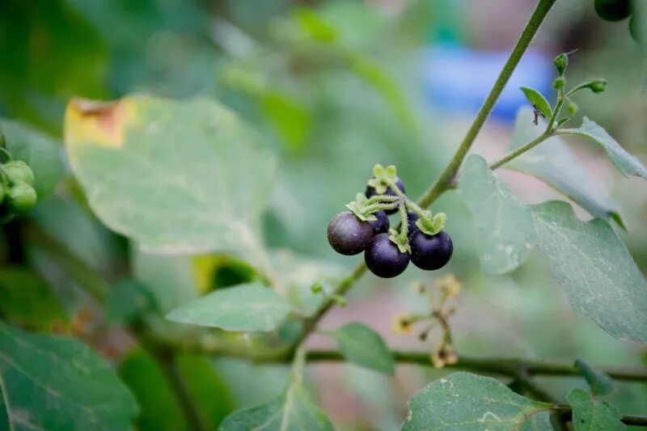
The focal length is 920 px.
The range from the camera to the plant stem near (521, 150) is 16.5 cm.
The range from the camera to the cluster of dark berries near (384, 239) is 15.7 cm.
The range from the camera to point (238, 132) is 23.9 cm.
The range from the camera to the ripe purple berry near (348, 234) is 15.6 cm.
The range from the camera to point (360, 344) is 19.6 cm.
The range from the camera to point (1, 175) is 16.5 cm.
